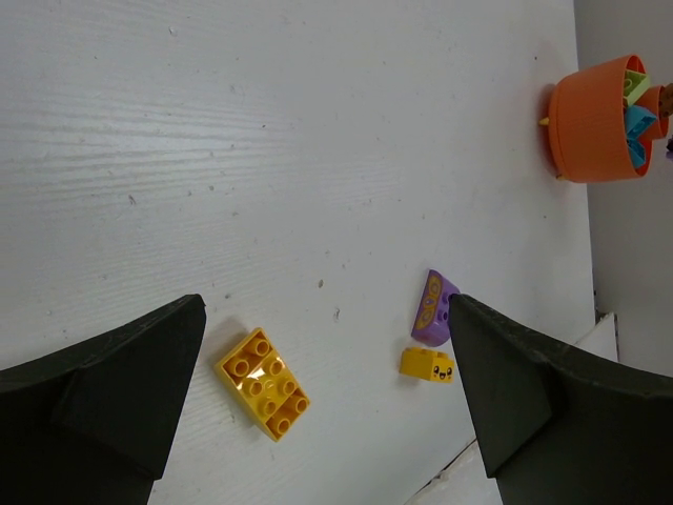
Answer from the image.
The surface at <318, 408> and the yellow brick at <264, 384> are 6.6 centimetres apart.
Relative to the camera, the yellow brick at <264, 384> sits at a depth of 23.7 centimetres.
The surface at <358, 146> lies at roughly 31.3 centimetres from the camera.
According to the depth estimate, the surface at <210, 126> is 23.4 centimetres from the camera.
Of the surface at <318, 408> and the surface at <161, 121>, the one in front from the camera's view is the surface at <161, 121>.
